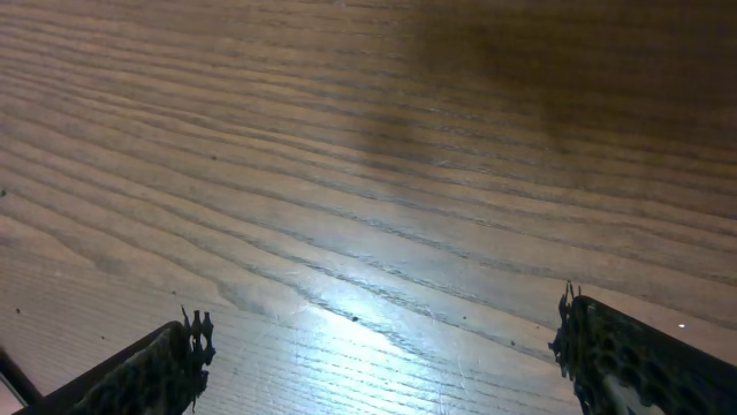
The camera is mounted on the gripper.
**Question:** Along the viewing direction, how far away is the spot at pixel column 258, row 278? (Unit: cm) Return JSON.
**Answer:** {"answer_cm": 18.8}

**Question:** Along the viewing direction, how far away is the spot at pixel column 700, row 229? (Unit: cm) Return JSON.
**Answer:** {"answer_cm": 14.2}

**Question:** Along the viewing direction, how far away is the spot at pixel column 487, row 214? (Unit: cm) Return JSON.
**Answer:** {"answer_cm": 15.9}

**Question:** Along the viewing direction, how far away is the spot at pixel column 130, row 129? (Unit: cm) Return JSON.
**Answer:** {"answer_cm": 19.3}

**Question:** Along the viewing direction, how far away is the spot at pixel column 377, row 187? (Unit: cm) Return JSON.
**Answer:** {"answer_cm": 16.8}

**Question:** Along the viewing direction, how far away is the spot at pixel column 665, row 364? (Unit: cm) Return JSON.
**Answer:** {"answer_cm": 6.3}

